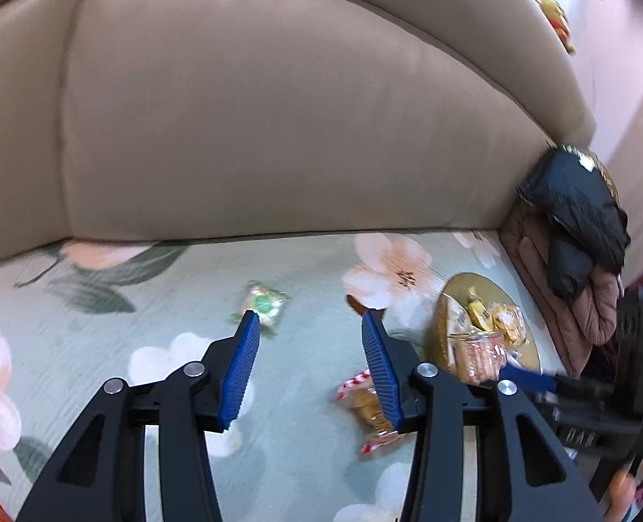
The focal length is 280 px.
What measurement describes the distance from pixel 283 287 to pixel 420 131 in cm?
28.4

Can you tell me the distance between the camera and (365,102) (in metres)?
0.286

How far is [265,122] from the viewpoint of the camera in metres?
0.258

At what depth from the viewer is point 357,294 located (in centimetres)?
39.9

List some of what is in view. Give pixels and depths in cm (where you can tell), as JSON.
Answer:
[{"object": "pale green flower-printed seat cover", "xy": [82, 366], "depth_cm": 20.1}, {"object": "small green-and-gold square sachet", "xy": [264, 305], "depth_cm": 32.0}, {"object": "black padded jacket", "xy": [581, 216]}, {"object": "beige leather sofa backrest", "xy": [264, 117], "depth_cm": 25.4}]

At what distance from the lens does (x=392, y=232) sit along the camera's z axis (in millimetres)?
498

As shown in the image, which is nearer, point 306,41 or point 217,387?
point 217,387

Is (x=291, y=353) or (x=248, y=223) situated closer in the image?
(x=291, y=353)

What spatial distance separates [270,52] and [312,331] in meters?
0.313

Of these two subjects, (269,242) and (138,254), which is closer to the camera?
(138,254)

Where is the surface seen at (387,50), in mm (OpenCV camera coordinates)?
(81, -245, 255)

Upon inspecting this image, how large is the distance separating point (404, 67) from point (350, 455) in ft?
1.492

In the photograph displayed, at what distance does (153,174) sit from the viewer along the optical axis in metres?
0.245

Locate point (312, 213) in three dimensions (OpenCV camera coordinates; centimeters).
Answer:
(-1.3, -6.5, 38.2)

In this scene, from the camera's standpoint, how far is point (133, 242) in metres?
0.305

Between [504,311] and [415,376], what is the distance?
419mm

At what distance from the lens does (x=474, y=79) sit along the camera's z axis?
1.107 feet

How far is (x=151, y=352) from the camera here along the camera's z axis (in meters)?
0.248
